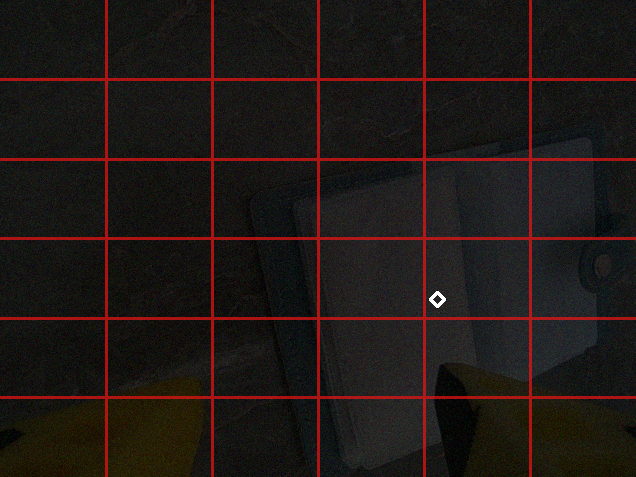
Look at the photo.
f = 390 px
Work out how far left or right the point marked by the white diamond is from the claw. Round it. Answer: The side-to-side move that centers the gripper on the point marked by the white diamond is 4 cm to the right.
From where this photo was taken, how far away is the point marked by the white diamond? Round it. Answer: The z-distance from the camera to the point marked by the white diamond is 14 cm.
